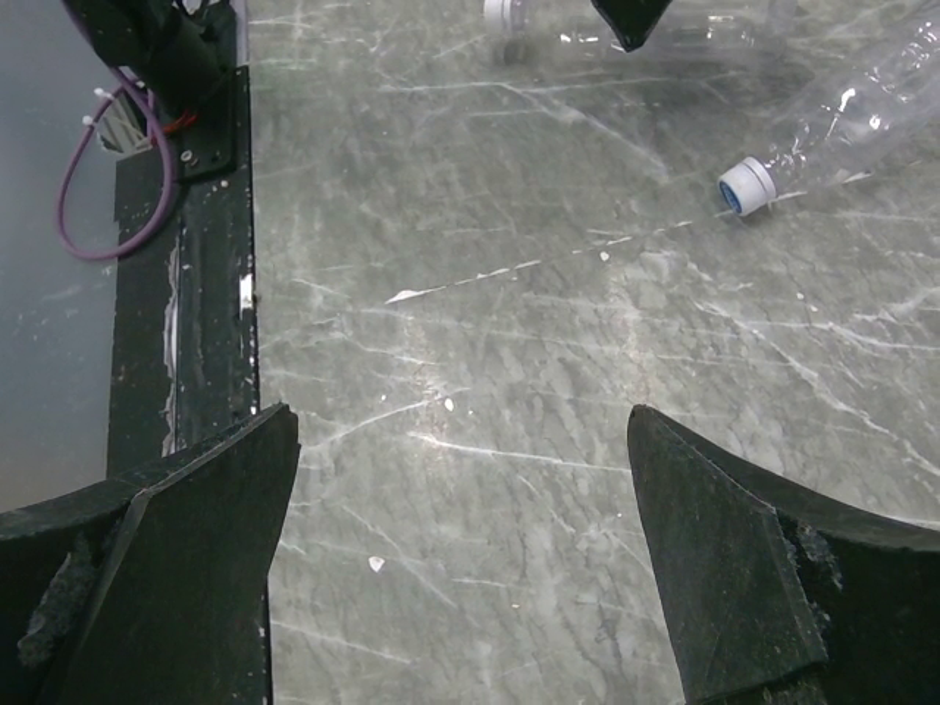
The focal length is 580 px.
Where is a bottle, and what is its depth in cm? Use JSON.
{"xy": [849, 118], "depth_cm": 34.8}
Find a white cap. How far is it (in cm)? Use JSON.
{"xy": [745, 184], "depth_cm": 35.1}
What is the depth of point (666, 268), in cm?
37.4
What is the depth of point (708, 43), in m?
0.426
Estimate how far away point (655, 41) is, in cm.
43.6
